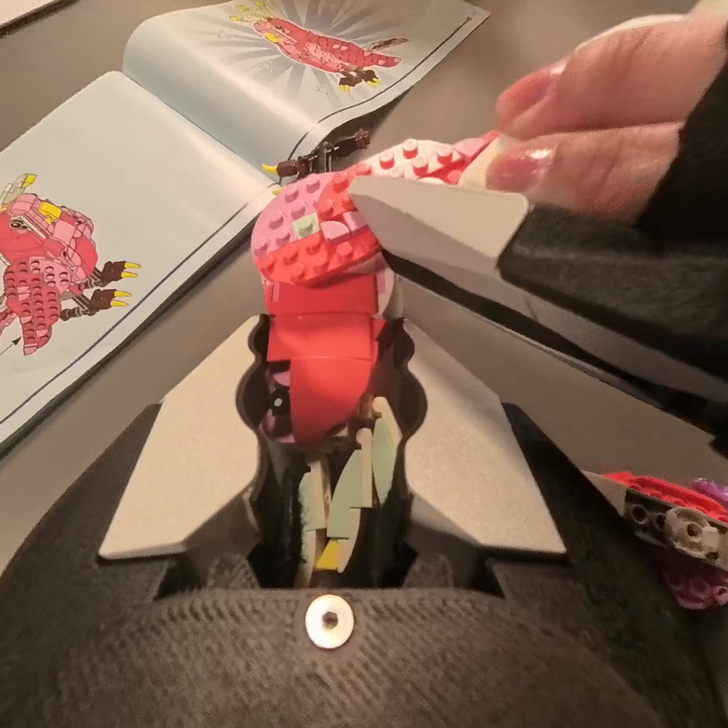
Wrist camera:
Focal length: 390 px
Does the spot at <292, 27> lie beyond 12cm of the camera? Write 1 for yes and 0 for no.
1
What's the camera's distance to the spot at <173, 259>? (Unit: centimeters) Roughly is fine. Just the number.
17
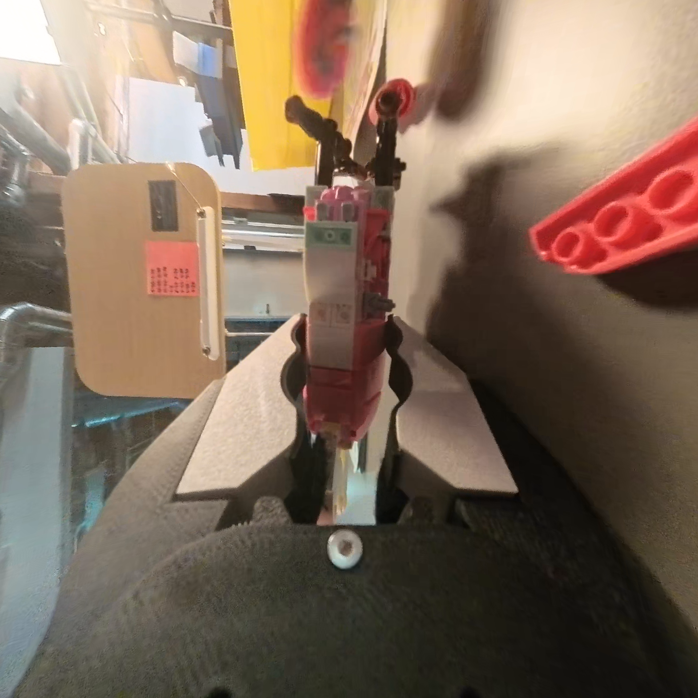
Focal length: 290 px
Does the spot at <598, 61> lie beyond 13cm of the camera? Write 1 for yes and 0 for no.
0
What's the camera's distance to the spot at <269, 119>? (Unit: centimeters) Roughly is fine. Just the number.
36
